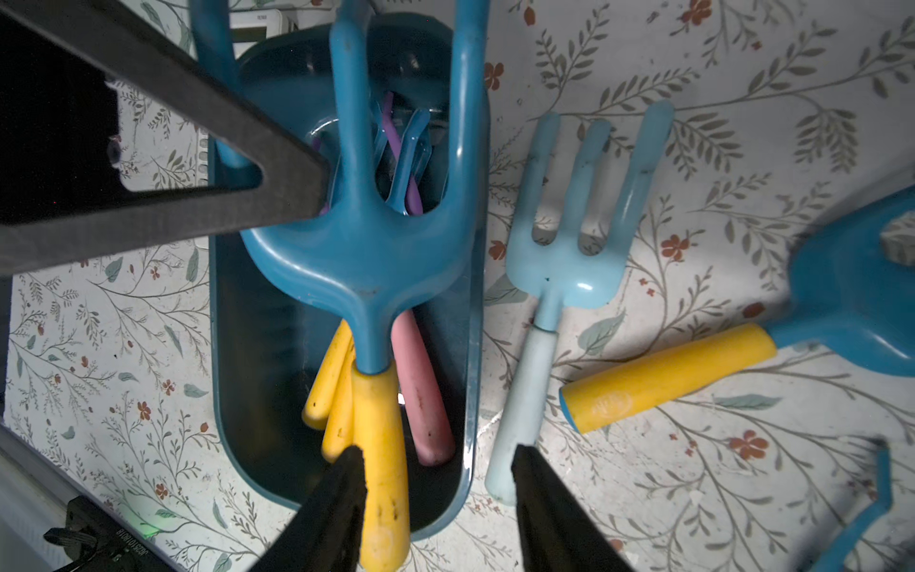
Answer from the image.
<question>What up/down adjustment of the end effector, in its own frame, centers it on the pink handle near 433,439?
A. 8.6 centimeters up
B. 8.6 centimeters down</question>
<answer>B. 8.6 centimeters down</answer>
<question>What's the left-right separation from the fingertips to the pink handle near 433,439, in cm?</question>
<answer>0.9 centimeters to the left.</answer>
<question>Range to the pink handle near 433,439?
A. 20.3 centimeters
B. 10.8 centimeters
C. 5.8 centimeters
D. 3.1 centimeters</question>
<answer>A. 20.3 centimeters</answer>
